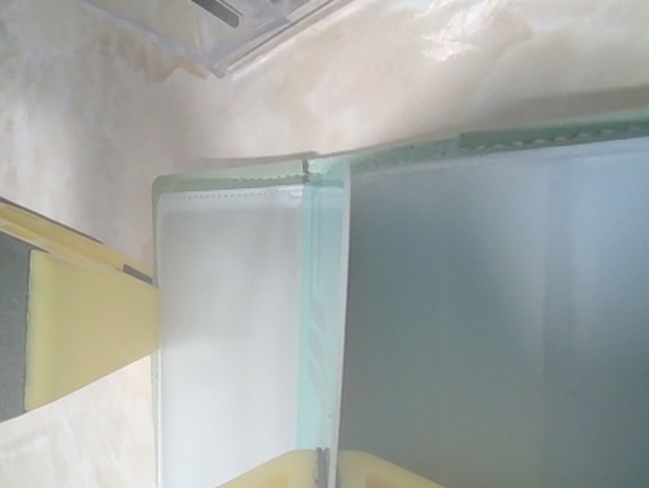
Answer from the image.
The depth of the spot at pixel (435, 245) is 93 mm.
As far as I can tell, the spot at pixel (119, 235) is 202 mm from the camera.
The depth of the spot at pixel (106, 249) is 179 mm.
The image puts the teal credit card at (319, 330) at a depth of 112 mm.
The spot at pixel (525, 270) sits 81 mm from the camera.
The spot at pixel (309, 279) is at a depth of 117 mm.
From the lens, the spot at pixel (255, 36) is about 142 mm away.
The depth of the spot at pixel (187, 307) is 148 mm.
